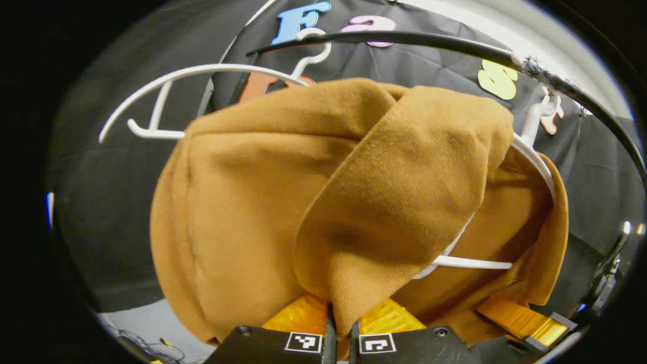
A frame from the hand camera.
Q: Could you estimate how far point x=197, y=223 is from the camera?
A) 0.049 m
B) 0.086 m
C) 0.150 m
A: B
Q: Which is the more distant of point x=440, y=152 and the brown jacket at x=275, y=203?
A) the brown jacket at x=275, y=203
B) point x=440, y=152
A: A
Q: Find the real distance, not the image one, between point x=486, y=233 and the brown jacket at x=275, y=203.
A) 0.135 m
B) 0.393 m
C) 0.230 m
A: A
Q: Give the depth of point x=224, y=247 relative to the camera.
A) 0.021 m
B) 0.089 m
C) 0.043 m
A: B
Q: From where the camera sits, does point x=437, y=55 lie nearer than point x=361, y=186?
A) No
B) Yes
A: A
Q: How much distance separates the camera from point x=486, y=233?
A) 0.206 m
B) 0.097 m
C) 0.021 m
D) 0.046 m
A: B
